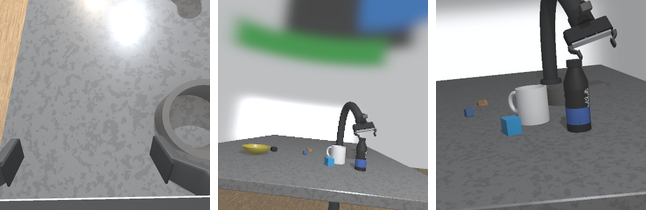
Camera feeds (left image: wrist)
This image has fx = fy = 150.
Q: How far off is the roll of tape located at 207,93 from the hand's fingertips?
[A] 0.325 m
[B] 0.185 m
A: B
